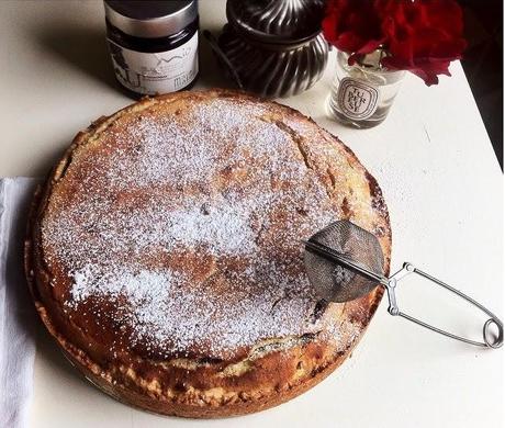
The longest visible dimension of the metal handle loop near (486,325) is 9.0 centimeters.
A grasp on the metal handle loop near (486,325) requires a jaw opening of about 3.3 centimeters.
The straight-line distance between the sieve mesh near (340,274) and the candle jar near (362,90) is 17.0 centimeters.
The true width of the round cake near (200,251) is 24.2 centimeters.
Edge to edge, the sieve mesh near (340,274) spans 5.3 centimeters.
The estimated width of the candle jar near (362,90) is 6.2 centimeters.
